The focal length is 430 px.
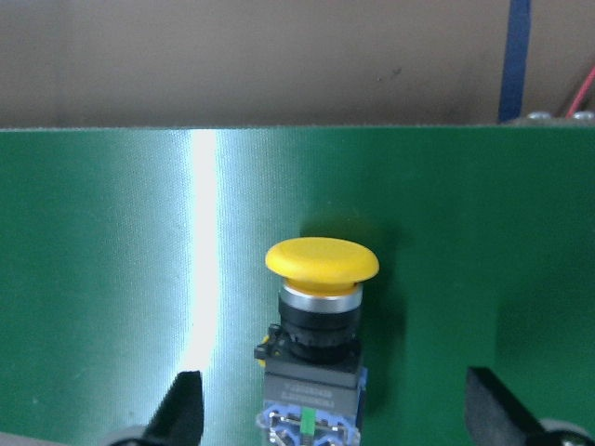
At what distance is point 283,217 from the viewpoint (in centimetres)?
17.1

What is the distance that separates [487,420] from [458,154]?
0.09m

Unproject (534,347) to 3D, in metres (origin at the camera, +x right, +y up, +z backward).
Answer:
(0.086, -0.046, -0.158)

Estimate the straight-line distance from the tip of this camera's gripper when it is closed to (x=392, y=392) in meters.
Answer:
0.03

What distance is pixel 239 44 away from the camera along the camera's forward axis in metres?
0.23

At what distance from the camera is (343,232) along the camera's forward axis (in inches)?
6.57

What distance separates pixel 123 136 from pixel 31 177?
0.164 feet

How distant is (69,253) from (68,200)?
0.079 feet

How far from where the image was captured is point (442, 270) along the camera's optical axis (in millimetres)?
162

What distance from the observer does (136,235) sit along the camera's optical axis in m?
0.19

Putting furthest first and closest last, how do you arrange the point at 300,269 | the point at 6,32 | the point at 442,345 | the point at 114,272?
the point at 6,32 → the point at 114,272 → the point at 442,345 → the point at 300,269

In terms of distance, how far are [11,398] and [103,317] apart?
0.07 metres

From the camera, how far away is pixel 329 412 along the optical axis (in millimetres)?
149

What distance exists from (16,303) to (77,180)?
71 mm

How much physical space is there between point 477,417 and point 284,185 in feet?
0.34

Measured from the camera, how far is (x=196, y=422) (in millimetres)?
139

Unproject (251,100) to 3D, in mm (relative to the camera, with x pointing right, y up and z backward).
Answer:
(-26, 67, -238)

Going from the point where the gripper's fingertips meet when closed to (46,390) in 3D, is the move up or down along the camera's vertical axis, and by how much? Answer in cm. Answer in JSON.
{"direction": "down", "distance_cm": 2.3}

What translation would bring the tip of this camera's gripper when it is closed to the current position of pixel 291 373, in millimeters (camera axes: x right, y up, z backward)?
(-14, 6, 11)

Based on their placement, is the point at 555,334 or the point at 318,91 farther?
the point at 318,91

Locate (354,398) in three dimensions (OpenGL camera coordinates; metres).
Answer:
(0.019, -0.059, -0.146)

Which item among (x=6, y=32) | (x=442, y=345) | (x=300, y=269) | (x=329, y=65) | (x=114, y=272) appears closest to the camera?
(x=300, y=269)

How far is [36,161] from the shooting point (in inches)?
7.46

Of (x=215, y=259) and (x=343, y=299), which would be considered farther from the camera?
(x=215, y=259)

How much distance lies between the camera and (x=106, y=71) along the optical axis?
25.4 cm

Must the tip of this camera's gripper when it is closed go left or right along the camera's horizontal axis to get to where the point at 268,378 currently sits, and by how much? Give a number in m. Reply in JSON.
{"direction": "left", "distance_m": 0.023}

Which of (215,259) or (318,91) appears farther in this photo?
(318,91)
